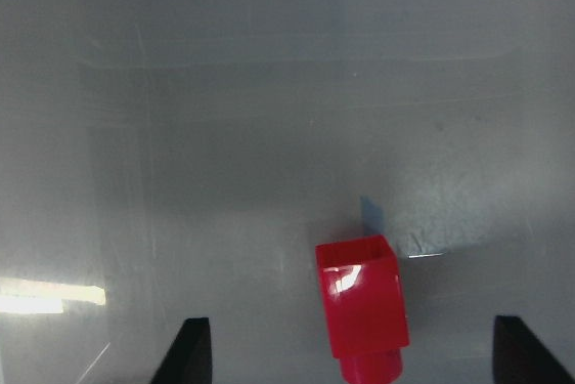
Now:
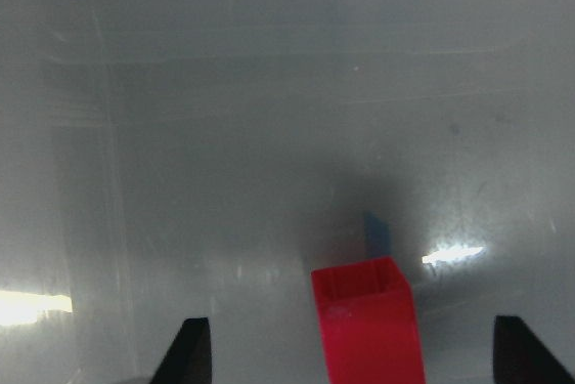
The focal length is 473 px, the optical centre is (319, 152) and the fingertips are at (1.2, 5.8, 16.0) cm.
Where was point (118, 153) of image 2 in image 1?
[146, 149]
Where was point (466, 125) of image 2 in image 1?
[449, 124]
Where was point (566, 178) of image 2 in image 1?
[537, 170]
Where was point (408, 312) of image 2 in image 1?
[393, 275]
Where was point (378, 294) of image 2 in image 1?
[368, 260]
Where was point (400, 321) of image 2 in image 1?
[388, 283]
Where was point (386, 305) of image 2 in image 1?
[374, 269]
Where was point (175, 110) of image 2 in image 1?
[198, 110]
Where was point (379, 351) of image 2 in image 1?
[369, 308]
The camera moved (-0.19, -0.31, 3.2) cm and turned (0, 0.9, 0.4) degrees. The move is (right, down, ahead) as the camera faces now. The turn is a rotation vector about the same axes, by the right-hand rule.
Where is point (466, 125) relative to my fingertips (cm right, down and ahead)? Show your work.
Same point in image 1: (449, 124)
Lens distortion: small
Without the rotation = (449, 124) rotated by (0, -0.9, -0.4) degrees = (441, 123)
Parallax in x = 441 - 466 = -25 px
Pixels from centre = 441 - 319 = 122 px
Depth = (focal length * move right - pixels from centre * move ahead) / parallax = (473 * (-0.19) - 122 * 3.2) / (-25) = (-89.87 - 390.4) / (-25) = -480.27 / (-25) = 19.2 cm
Right of the camera = (x - centre x) * depth / focal length = (466 - 319) * 19.2 / 473 = 6.0 cm
Down from the camera = (y - centre y) * depth / focal length = (125 - 152) * 19.2 / 473 = -1.1 cm
Offset = (right, down, depth) - fingertips = (6.0, -1.1, 19.2) - (1.2, 5.8, 16.0) = (4.8, -6.9, 3.2) cm
Between the fingers? no
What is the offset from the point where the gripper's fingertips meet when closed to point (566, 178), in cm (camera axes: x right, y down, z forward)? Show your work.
Same point in image 1: (537, 170)
Lens distortion: small
Without the rotation = (537, 170) rotated by (0, -0.9, -0.4) degrees = (528, 168)
Parallax in x = 528 - 566 = -38 px
Pixels from centre = 528 - 319 = 209 px
Depth = (focal length * move right - pixels from centre * move ahead) / parallax = (473 * (-0.19) - 209 * 3.2) / (-38) = (-89.87 - 668.8) / (-38) = -758.67 / (-38) = 20.0 cm
Right of the camera = (x - centre x) * depth / focal length = (566 - 319) * 20.0 / 473 = 10.4 cm
Down from the camera = (y - centre y) * depth / focal length = (178 - 152) * 20.0 / 473 = 1.1 cm
Offset = (right, down, depth) - fingertips = (10.4, 1.1, 20.0) - (1.2, 5.8, 16.0) = (9.2, -4.7, 4.0) cm
Between the fingers? no
